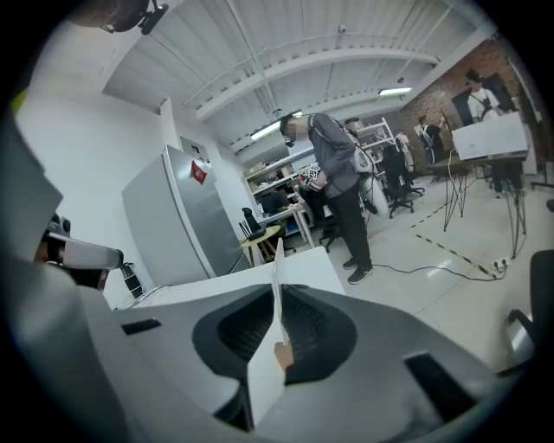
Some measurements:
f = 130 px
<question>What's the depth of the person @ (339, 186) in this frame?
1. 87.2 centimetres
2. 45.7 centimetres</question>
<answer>1</answer>
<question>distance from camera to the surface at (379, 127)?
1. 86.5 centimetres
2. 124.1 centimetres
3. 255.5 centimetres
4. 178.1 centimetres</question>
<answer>3</answer>
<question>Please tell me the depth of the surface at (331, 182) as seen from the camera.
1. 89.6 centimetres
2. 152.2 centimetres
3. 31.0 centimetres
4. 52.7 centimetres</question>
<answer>1</answer>
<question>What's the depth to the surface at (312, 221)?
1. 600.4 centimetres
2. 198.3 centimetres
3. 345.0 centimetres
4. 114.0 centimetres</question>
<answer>2</answer>
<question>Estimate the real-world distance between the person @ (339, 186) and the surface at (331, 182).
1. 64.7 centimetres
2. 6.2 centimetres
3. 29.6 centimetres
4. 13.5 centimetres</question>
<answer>2</answer>
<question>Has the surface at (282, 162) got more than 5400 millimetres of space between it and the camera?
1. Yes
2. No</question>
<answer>2</answer>
